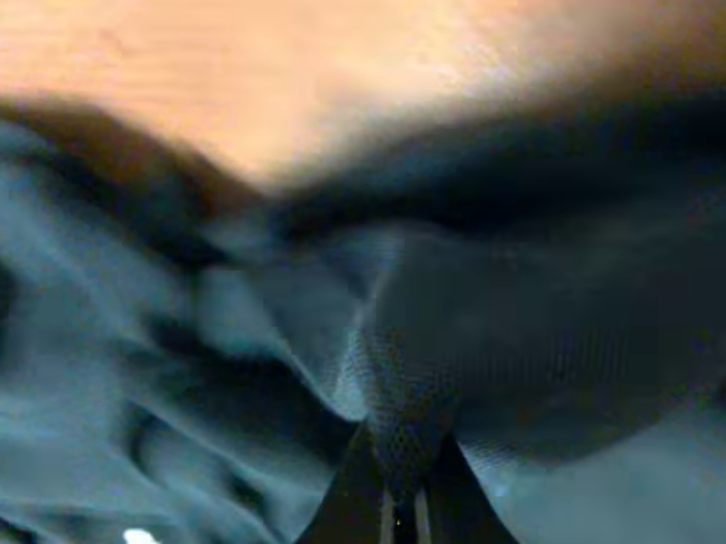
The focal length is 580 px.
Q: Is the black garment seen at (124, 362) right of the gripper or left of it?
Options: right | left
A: left
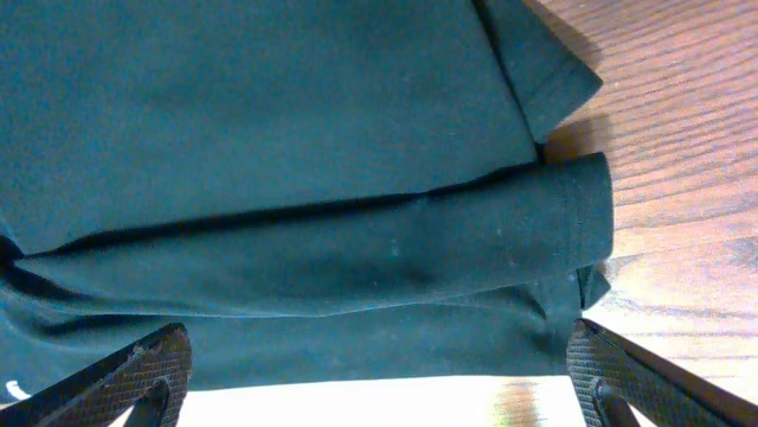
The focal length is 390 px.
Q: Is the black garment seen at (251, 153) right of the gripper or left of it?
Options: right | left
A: left
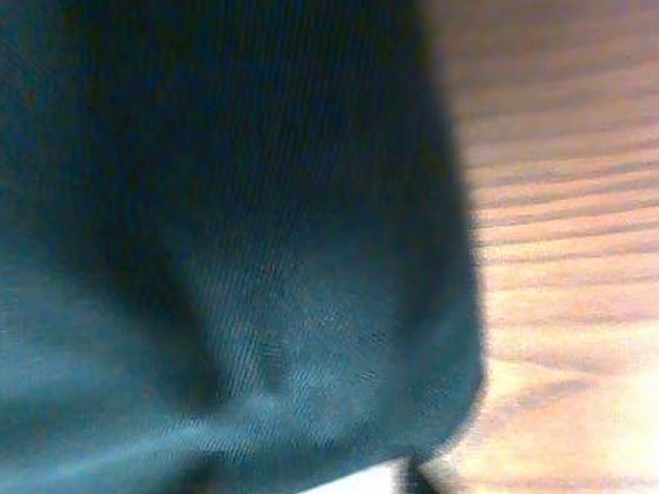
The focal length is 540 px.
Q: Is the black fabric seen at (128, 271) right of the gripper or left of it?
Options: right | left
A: left
